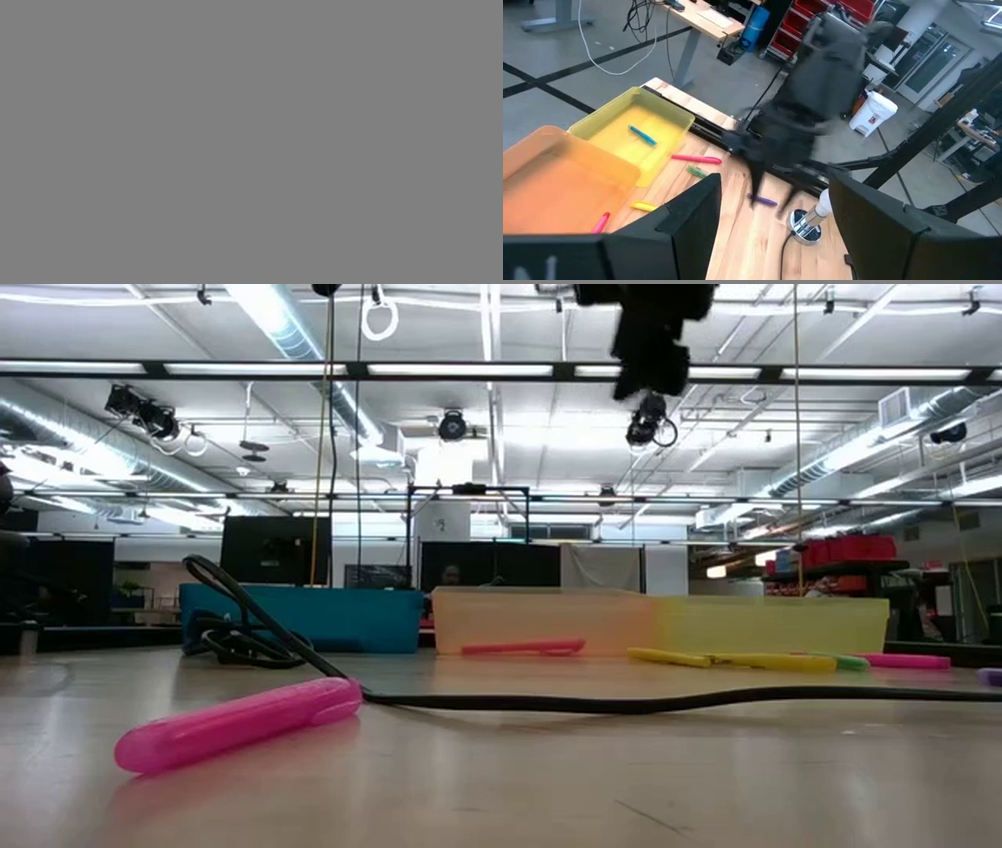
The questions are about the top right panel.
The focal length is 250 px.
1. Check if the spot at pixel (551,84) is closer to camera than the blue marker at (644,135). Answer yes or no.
No
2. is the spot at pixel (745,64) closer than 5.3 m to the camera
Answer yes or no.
Yes
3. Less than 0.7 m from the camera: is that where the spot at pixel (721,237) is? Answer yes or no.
Yes
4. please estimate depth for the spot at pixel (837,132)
3.59 m
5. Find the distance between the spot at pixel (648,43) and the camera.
2.98 m
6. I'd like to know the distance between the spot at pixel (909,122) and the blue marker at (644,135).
5.72 m
